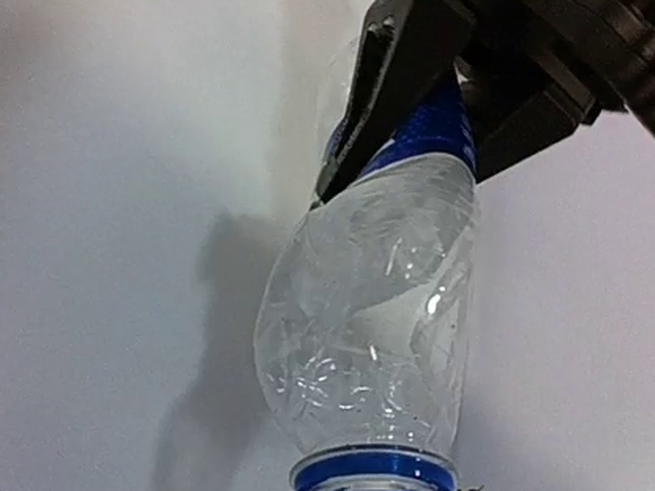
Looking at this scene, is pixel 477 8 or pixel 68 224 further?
pixel 68 224

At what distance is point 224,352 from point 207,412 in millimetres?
43

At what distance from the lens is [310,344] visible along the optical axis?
0.112m

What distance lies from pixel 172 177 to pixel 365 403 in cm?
27.5

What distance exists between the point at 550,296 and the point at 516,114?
1.918 ft

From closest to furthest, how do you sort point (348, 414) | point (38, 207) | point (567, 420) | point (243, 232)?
point (348, 414)
point (38, 207)
point (243, 232)
point (567, 420)

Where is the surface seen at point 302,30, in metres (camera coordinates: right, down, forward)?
(-0.026, -0.207, 0.494)

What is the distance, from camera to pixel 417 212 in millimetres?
122

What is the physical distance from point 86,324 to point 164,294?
6.0 centimetres

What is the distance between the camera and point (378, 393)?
3.92 inches

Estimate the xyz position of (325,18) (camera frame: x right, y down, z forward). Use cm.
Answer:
(-0.4, -23.9, 53.6)

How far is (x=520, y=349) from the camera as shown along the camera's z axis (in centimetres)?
66.4

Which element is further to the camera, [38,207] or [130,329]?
[130,329]

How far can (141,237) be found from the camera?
1.033 feet

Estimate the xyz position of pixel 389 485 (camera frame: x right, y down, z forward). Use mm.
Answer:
(10, 40, 84)

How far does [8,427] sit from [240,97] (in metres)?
0.290

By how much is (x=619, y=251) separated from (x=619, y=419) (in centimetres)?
23.0

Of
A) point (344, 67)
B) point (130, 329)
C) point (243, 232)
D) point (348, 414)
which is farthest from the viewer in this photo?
point (344, 67)

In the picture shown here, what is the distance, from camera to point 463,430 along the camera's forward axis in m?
0.651

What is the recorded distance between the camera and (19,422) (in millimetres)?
230

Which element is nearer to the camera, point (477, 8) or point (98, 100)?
point (477, 8)

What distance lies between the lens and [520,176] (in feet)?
2.672

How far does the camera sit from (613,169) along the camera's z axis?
719 millimetres
